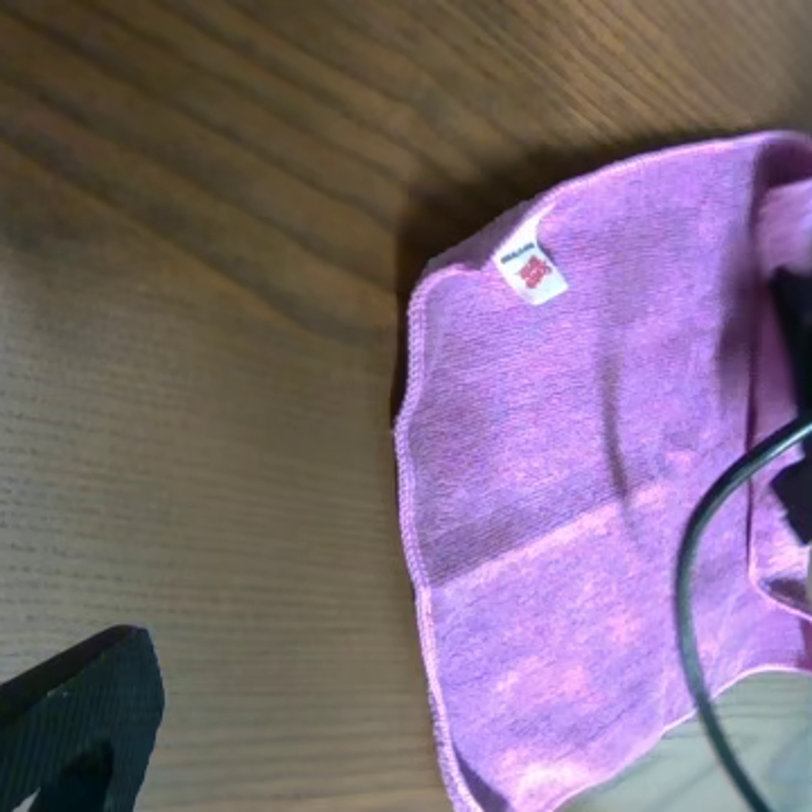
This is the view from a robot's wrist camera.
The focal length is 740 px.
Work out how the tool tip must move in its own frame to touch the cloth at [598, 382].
4.4 centimeters to the right, then 4.5 centimeters down, then 19.0 centimeters forward
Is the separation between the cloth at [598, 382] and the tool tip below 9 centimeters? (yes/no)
No
